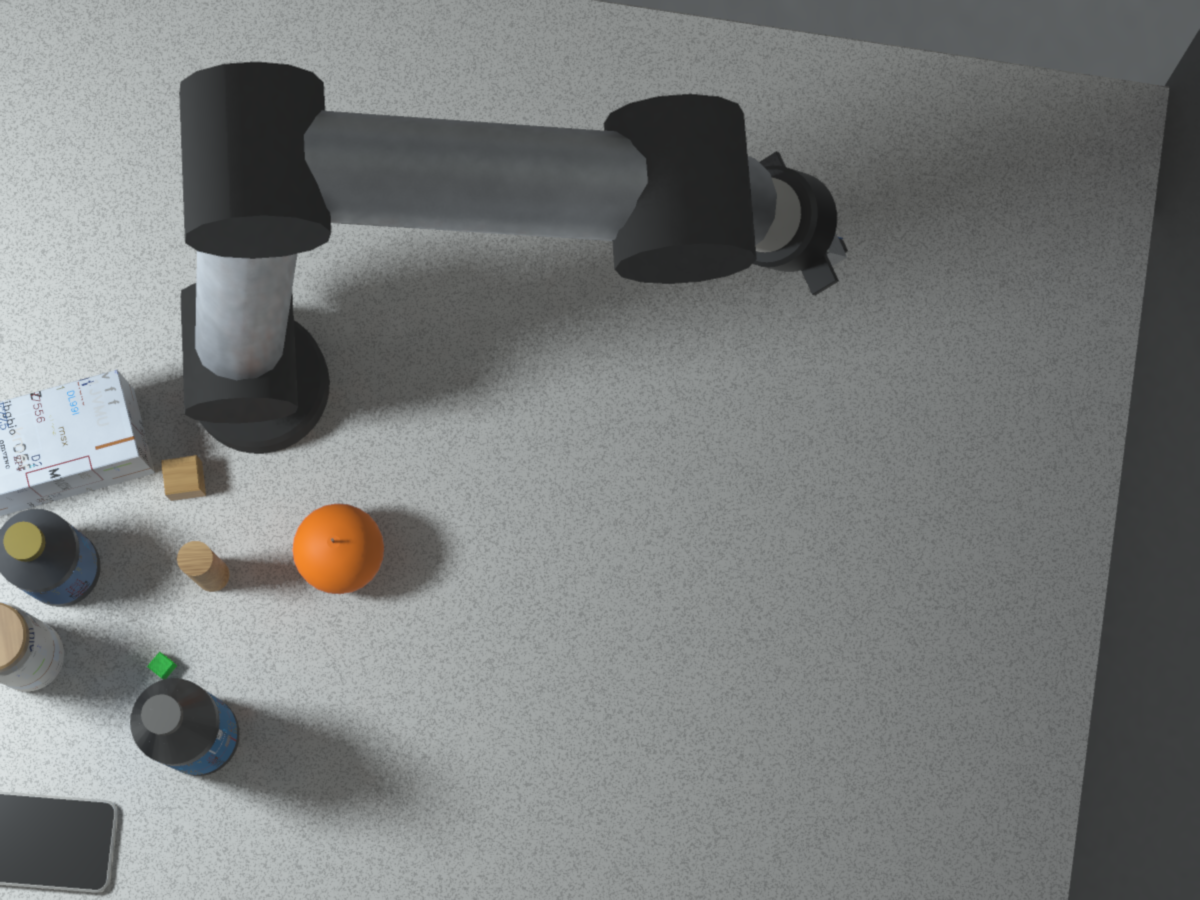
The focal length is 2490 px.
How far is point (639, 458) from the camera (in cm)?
211.4
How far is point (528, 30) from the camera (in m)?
2.193
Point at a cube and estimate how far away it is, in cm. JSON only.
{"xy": [162, 665], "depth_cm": 206.5}
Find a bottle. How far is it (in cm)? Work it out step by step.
Position in the image: (48, 558)
Opposite edges: (25, 591), (70, 524)
Size in the image = √((70 − 25)² + (591 − 524)²) = 81 px
Real size ≈ 6.4 cm
Depth = focal length × real size / size in the image = 2490 × 6.4 / 81 = 196.7 cm
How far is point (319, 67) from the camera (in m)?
2.187
